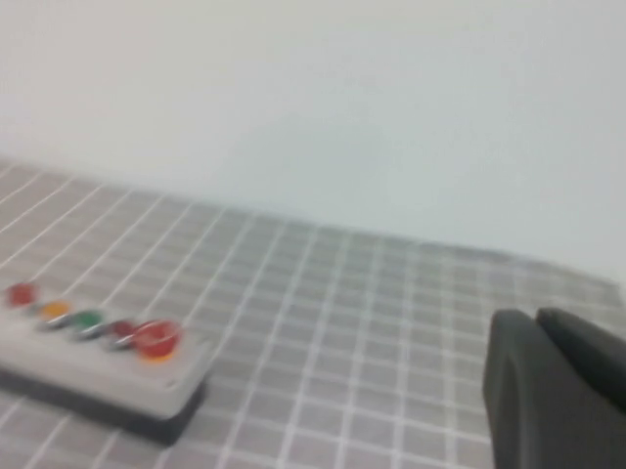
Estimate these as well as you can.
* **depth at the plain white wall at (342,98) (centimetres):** 72
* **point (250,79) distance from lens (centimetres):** 74
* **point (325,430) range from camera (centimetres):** 52
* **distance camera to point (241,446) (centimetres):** 49
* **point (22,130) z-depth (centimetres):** 87
